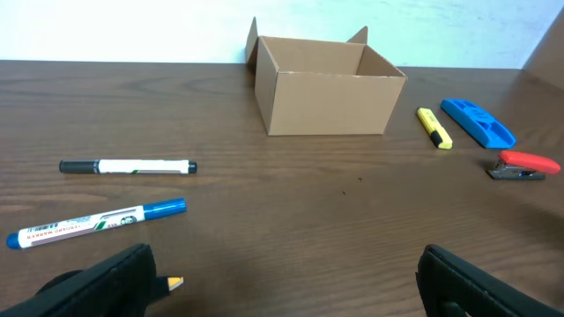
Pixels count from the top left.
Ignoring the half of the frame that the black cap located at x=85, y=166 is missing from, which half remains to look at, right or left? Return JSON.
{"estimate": "left"}
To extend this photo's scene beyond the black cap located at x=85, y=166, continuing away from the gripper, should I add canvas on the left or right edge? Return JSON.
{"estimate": "left"}
